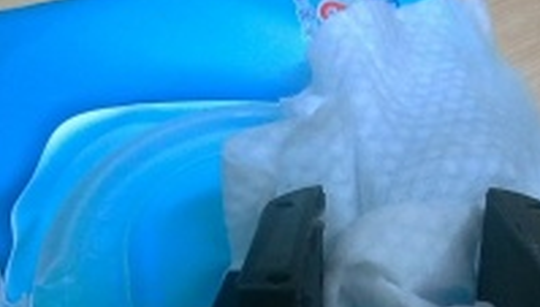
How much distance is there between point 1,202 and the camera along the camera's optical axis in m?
0.126

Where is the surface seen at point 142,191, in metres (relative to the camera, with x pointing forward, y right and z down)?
(0.121, -0.025, 0.008)

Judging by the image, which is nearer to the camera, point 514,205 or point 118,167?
point 514,205

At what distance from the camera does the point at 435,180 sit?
116 mm

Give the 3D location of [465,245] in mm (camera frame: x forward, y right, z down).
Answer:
(104, 36, 17)

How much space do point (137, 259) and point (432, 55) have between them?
79mm

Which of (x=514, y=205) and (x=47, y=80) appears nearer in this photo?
(x=514, y=205)

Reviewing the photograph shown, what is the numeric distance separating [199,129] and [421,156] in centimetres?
4.8

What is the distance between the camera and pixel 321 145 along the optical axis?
0.380 feet

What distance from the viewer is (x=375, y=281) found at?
98 millimetres

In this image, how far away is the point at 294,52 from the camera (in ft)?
0.456

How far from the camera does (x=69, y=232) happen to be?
11.5 centimetres

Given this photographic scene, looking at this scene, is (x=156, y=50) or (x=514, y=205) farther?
(x=156, y=50)

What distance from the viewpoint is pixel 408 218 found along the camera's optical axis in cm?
10.5

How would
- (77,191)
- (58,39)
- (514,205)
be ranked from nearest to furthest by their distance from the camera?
(514,205)
(77,191)
(58,39)

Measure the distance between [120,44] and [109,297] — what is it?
0.062 meters

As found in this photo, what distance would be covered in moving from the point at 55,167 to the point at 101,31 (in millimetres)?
36

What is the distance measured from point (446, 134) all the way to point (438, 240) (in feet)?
0.093

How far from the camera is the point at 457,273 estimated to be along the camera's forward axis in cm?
10.3

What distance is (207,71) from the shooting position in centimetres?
13.8

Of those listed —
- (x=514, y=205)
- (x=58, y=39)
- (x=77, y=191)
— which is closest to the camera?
(x=514, y=205)

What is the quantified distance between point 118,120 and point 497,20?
0.503 feet

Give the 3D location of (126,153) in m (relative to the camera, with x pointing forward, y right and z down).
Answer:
(0.127, -0.029, 0.000)
